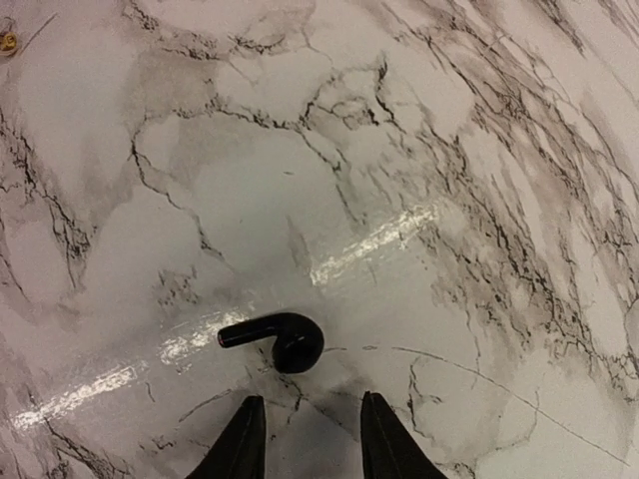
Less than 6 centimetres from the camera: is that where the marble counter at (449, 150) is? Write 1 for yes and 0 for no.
0
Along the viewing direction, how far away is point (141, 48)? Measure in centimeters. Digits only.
11.4
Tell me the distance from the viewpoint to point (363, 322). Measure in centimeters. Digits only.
10.8
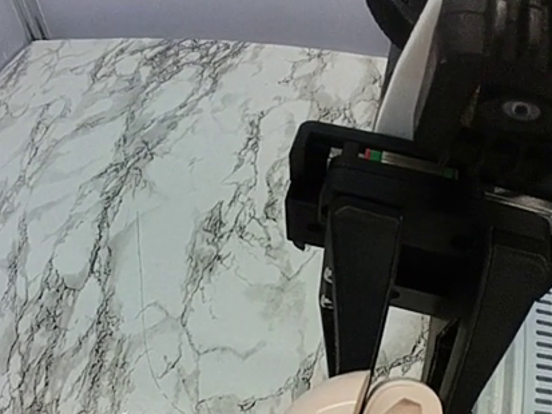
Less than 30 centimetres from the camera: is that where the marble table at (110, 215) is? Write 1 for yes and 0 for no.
0
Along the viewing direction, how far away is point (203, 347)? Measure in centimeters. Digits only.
34.9
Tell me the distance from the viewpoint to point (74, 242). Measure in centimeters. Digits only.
42.3
